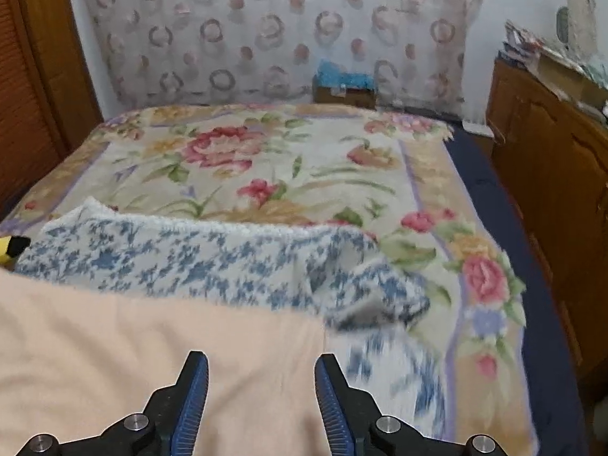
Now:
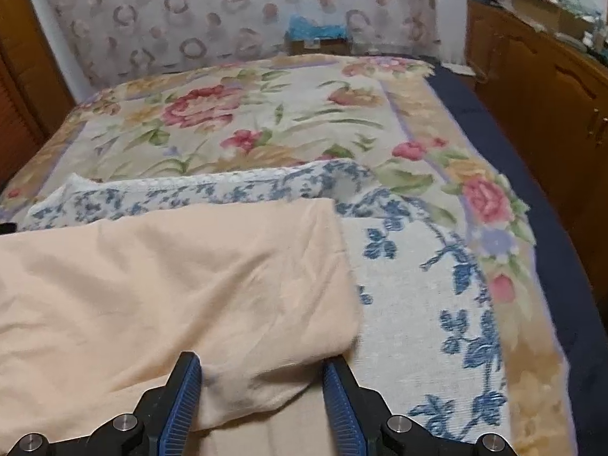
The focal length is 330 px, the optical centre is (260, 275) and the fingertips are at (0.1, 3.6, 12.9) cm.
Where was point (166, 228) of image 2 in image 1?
[176, 327]
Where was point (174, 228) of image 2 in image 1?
[187, 328]
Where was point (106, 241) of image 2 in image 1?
[121, 324]
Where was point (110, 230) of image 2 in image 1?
[129, 311]
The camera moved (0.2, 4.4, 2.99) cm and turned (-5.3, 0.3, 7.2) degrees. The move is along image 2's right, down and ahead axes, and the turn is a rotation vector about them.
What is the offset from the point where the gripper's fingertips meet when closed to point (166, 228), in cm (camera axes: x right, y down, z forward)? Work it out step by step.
Match in image 1: (176, 327)
Lens distortion: small
Without the rotation = (176, 327) rotated by (5.3, -0.3, -7.2) degrees = (180, 306)
Disparity in y = 306 - 228 = 78 px
Pixels from centre = 306 - 275 = 31 px
Depth = (focal length · move down - pixels from centre · move ahead) / disparity = (330 · 4.4 - 31 · 2.99) / 78 = (1452 - 92.69) / 78 = 1359.31 / 78 = 17.4 cm
Right of the camera ≈ -5.1 cm
Down from the camera ≈ -2.6 cm
Offset = (right, down, depth) - fingertips = (-5.1, -2.6, 17.4) - (0.1, 3.6, 12.9) = (-5.2, -6.2, 4.5) cm
Is that point where the fingertips would close? no
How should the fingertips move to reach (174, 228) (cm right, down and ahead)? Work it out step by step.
Match in image 1: (187, 328)
Lens distortion: small
Without the rotation = (187, 328) rotated by (5.3, -0.3, -7.2) degrees = (191, 306)
Disparity in y = 306 - 228 = 78 px
Pixels from centre = 306 - 275 = 31 px
Depth = (focal length · move down - pixels from centre · move ahead) / disparity = (330 · 4.4 - 31 · 2.99) / 78 = (1452 - 92.69) / 78 = 1359.31 / 78 = 17.4 cm
Right of the camera ≈ -4.7 cm
Down from the camera ≈ -2.6 cm
Offset = (right, down, depth) - fingertips = (-4.7, -2.6, 17.4) - (0.1, 3.6, 12.9) = (-4.8, -6.2, 4.5) cm
Is that point where the fingertips would close? no
